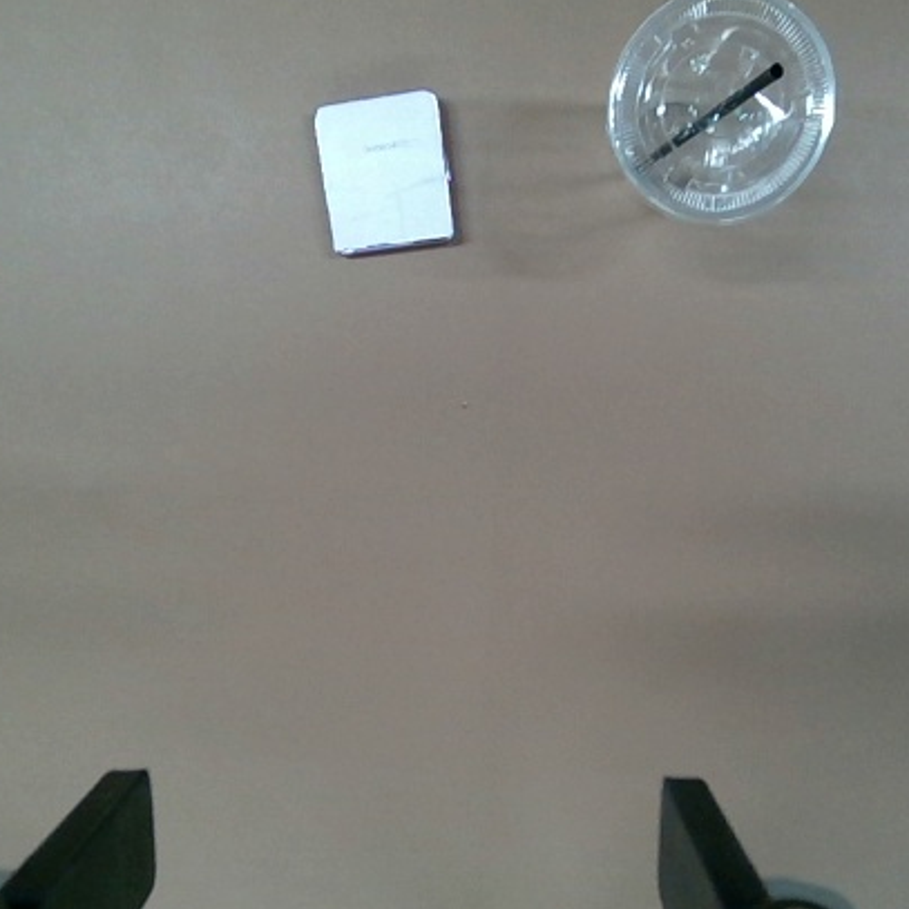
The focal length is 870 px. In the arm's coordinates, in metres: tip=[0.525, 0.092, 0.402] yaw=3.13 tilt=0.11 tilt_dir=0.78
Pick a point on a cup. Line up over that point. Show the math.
Cup: pixel (724, 103)
Where the gripper would land: (497, 455)
Error right in the image ≈ 0.106 m
Error up in the image ≈ 0.179 m
Image right, in the arm's axes = (cos(yaw), sin(yaw)) = (cos(3.13), sin(3.13)) = (-1.000, 0.012)
Image up, in the arm's axes = (-sin(yaw), cos(yaw)) = (-0.012, -1.000)
Move = error right × image right + error up × image up = 0.106 × (-1.000, 0.012) + 0.179 × (-0.012, -1.000) = (-0.108, -0.178) m
New position = tip + move = (0.525, 0.092) + (-0.108, -0.178) = (0.417, -0.086) m
Distance to move = √((-0.108)² + (-0.178)²) = 0.208 m
Already lined up (within 0.02 m)? 0.208 ≥ 0.02, so no
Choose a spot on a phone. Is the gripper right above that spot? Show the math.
Phone: pixel (385, 175)
Where the gripper would land: (497, 455)
Error right in the image ≈ -0.065 m
Error up in the image ≈ 0.173 m
Image right, in the arm's axes = (cos(yaw), sin(yaw)) = (cos(3.13), sin(3.13)) = (-1.000, 0.012)
Image up, in the arm's axes = (-sin(yaw), cos(yaw)) = (-0.012, -1.000)
Move = error right × image right + error up × image up = -0.065 × (-1.000, 0.012) + 0.173 × (-0.012, -1.000) = (0.063, -0.174) m
New position = tip + move = (0.525, 0.092) + (0.063, -0.174) = (0.588, -0.082) m
Distance to move = √(0.063² + (-0.174)²) = 0.185 m
Lined up (within 0.02 m)? 0.185 ≥ 0.02, so no
